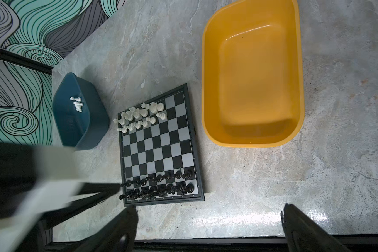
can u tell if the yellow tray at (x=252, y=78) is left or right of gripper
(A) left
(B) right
B

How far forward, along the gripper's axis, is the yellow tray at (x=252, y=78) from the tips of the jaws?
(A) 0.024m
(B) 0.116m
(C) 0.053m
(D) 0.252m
D

